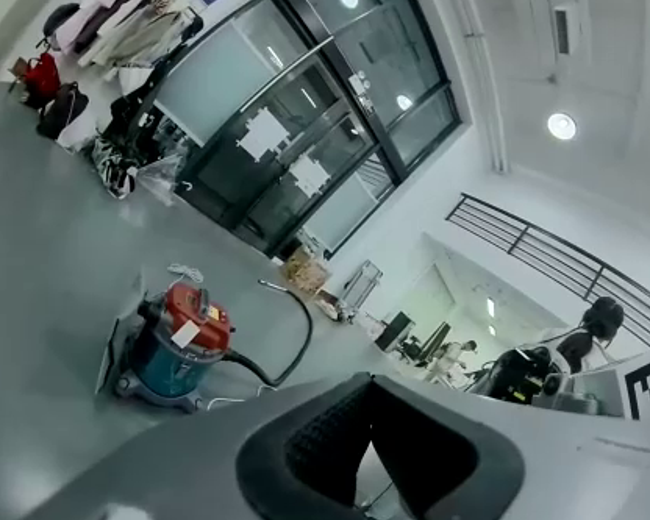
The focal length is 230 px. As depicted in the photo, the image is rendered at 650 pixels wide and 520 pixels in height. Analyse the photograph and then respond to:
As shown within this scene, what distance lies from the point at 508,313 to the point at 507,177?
3.285 m

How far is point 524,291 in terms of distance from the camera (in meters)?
3.003

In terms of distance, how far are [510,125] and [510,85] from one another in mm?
914

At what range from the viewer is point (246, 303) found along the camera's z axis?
2.030 m

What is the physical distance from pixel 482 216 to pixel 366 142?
2.833m

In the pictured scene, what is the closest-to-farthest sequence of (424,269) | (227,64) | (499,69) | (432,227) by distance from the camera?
(227,64)
(499,69)
(432,227)
(424,269)

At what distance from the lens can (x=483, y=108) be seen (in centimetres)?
345.0

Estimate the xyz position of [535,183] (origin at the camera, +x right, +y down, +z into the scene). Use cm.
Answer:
(446.2, -171.4, 372.8)

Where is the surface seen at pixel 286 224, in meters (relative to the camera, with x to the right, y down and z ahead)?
(-0.591, -0.548, 3.623)

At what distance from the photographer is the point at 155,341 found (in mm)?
706

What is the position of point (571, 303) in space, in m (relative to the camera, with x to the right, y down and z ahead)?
(3.795, 0.706, 2.448)

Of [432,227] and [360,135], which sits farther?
[432,227]

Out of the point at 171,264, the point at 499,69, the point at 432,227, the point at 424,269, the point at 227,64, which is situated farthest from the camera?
the point at 424,269

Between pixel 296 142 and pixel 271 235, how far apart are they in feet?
4.546

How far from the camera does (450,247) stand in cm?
417.2

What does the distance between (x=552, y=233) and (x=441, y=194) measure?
2315 mm

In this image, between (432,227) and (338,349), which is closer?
(338,349)

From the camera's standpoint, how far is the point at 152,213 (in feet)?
6.270

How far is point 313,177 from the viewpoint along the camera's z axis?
338.9 centimetres

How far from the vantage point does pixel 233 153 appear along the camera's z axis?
2.787 meters

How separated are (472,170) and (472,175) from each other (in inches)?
4.57

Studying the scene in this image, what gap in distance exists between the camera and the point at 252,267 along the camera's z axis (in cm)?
287.1

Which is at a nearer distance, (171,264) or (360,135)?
(171,264)
